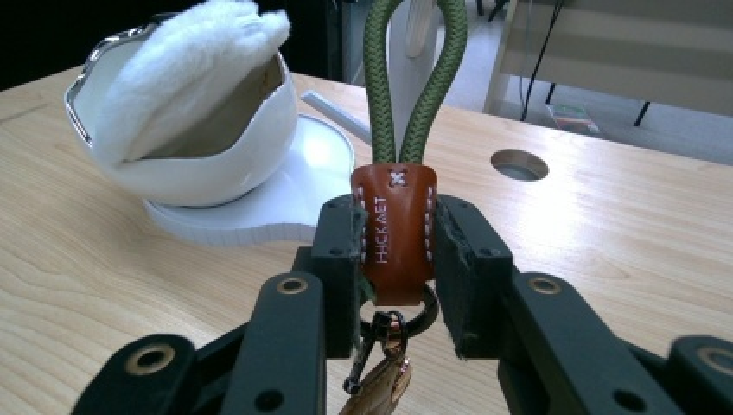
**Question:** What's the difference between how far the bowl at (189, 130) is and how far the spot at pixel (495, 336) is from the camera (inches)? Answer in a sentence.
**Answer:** Depth difference is 4.9 inches.

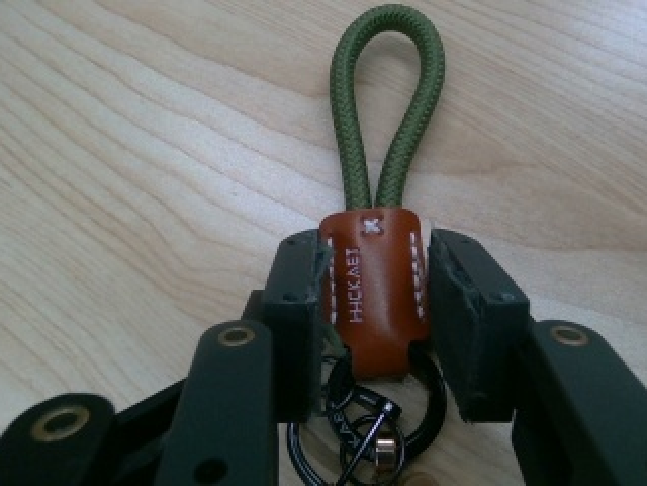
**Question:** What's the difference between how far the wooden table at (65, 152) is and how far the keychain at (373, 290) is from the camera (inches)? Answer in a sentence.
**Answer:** Depth difference is 2.0 inches.

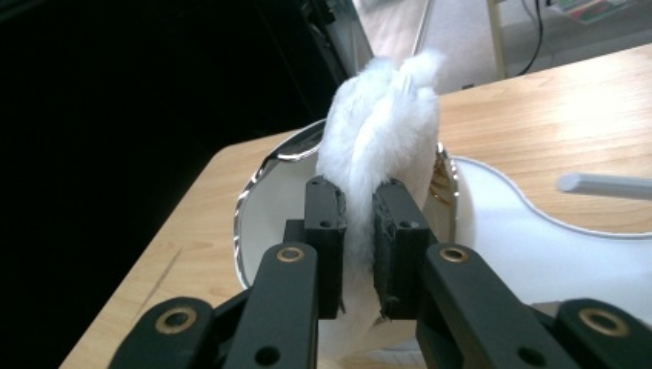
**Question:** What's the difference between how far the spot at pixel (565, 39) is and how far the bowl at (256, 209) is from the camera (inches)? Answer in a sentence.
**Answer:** Depth difference is 46.3 inches.

